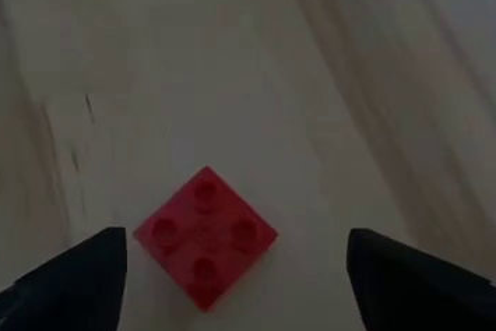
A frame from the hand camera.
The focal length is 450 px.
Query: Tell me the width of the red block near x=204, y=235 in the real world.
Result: 31 mm
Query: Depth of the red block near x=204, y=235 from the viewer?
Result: 135 mm
